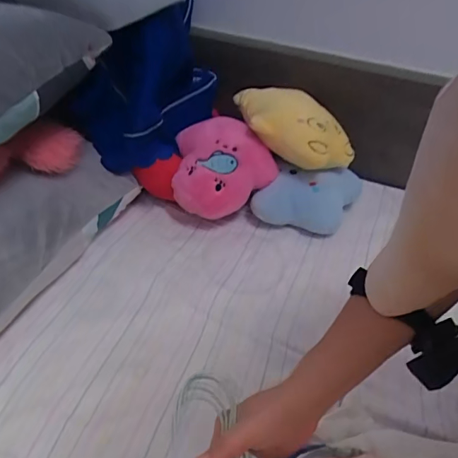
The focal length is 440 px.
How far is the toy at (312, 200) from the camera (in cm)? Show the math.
Edges: (252, 197), (343, 216)
Real size ≈ 17.0 cm
Size in the image = √((343 - 252)² + (216 - 197)²) = 93 px
Depth = focal length · real size / size in the image = 440 · 17.0 / 93 = 80.4 cm
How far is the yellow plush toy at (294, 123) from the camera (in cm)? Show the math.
Edges: (250, 87), (341, 167)
Real size ≈ 21.5 cm
Size in the image = √((341 - 250)² + (167 - 87)²) = 121 px
Depth = focal length · real size / size in the image = 440 · 21.5 / 121 = 78.2 cm
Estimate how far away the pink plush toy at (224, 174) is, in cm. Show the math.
Edges: (174, 173), (278, 172)
Real size ≈ 18.1 cm
Size in the image = √((278 - 174)² + (173 - 172)²) = 104 px
Depth = focal length · real size / size in the image = 440 · 18.1 / 104 = 76.6 cm
